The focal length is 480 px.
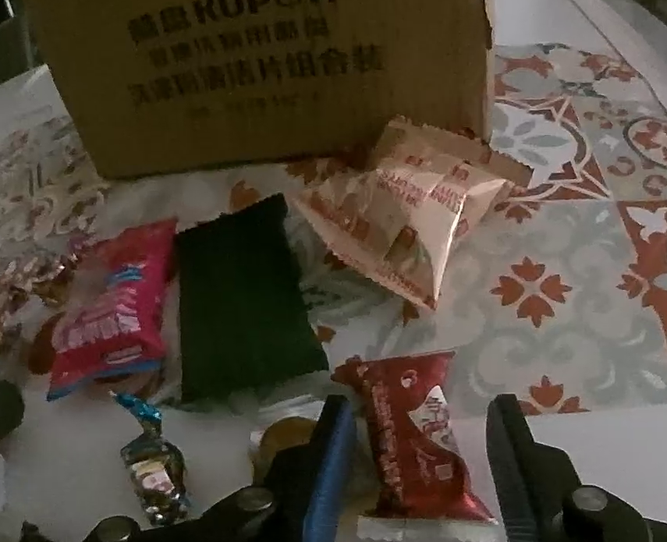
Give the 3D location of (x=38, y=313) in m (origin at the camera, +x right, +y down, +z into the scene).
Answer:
(-0.151, 0.020, 0.211)

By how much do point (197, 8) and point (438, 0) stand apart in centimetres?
10.2

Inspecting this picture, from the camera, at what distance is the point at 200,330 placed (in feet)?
0.548

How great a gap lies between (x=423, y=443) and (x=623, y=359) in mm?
73

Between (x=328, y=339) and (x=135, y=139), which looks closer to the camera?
(x=328, y=339)

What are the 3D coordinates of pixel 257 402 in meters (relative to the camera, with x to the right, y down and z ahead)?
(-0.025, 0.042, 0.152)

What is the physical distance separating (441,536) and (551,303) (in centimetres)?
8.8

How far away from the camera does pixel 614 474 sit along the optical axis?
108 millimetres

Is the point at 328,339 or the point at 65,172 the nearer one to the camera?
the point at 328,339

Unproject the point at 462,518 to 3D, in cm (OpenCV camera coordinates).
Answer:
(2.9, 6.0, 10.2)

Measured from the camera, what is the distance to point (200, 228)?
0.203 metres

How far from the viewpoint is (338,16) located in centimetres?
17.7

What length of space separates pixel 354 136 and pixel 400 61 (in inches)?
1.82

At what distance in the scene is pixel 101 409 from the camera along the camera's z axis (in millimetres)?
163

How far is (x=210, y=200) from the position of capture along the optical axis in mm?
236

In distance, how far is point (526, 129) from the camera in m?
0.227

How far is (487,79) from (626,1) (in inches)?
131.66

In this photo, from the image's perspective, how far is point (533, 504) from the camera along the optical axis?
69mm

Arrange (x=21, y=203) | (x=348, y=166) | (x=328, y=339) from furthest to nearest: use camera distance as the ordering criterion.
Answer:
1. (x=21, y=203)
2. (x=348, y=166)
3. (x=328, y=339)

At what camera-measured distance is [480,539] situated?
0.343ft

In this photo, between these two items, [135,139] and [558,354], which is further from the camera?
[135,139]

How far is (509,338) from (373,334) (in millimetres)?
45

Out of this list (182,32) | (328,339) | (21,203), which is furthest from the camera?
(21,203)
